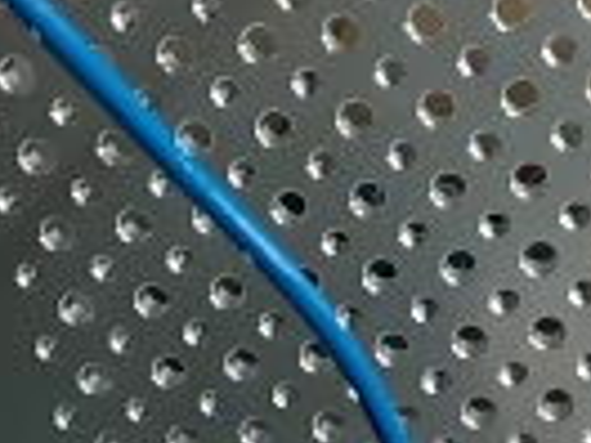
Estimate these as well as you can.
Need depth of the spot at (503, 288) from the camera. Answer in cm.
about 33.6 cm
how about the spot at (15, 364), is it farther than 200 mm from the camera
yes
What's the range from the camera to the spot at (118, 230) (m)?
about 0.348 m
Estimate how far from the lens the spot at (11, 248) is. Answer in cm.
about 35.5 cm
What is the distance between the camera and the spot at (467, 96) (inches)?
about 12.7 in
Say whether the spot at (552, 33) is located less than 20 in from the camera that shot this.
yes
